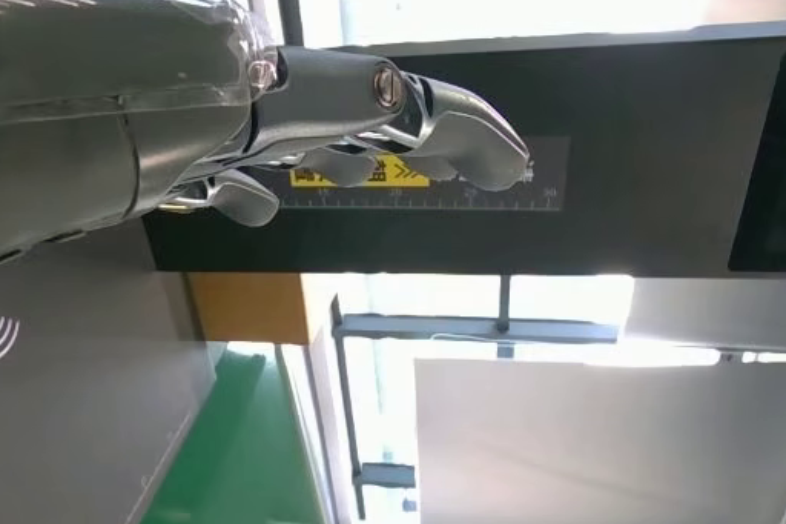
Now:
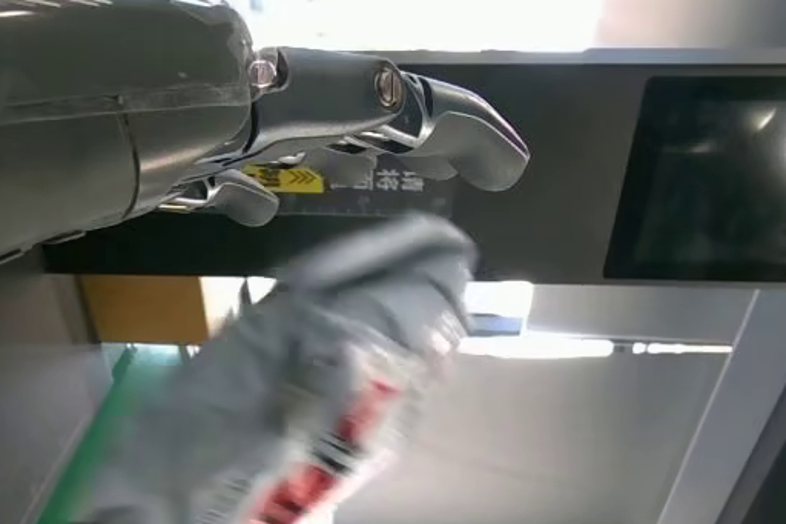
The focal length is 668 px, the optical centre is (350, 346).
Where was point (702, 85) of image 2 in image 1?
out of view
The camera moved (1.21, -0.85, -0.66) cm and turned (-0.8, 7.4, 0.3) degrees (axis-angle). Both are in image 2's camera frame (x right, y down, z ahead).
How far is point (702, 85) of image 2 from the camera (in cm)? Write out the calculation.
Match in image 1: out of view, so can't triangulate
Depth ≈ 40.0 cm
